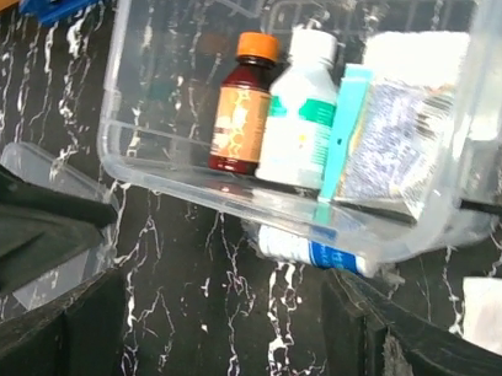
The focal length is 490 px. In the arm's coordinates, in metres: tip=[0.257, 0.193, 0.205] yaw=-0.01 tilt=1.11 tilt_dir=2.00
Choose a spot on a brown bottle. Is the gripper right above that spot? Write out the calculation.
Brown bottle: pixel (243, 108)
Where the gripper would land: (428, 266)
Offset right in the image ~ -0.108 m
Offset up in the image ~ 0.107 m
Image right, in the arm's axes = (cos(yaw), sin(yaw)) = (cos(-0.01), sin(-0.01)) = (1.000, -0.010)
Image up, in the arm's axes = (-sin(yaw), cos(yaw)) = (0.010, 1.000)
Move = offset right * image right + offset up * image up = -0.108 * (1.000, -0.010) + 0.107 * (0.010, 1.000) = (-0.107, 0.108) m
Goal = tip + move = (0.257, 0.193) + (-0.107, 0.108) = (0.150, 0.301) m
Distance to move = sqrt((-0.107)**2 + 0.108**2) = 0.152 m
Lined up (within 0.02 m)? 0.152 >= 0.02, so no
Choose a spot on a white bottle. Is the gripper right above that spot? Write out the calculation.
White bottle: pixel (294, 144)
Where the gripper would land: (428, 266)
Offset right in the image ~ -0.067 m
Offset up in the image ~ 0.076 m
Image right, in the arm's axes = (cos(yaw), sin(yaw)) = (cos(-0.01), sin(-0.01)) = (1.000, -0.010)
Image up, in the arm's axes = (-sin(yaw), cos(yaw)) = (0.010, 1.000)
Move = offset right * image right + offset up * image up = -0.067 * (1.000, -0.010) + 0.076 * (0.010, 1.000) = (-0.066, 0.077) m
Goal = tip + move = (0.257, 0.193) + (-0.066, 0.077) = (0.191, 0.270) m
Distance to move = sqrt((-0.066)**2 + 0.077**2) = 0.101 m
Lined up (within 0.02 m)? 0.101 >= 0.02, so no
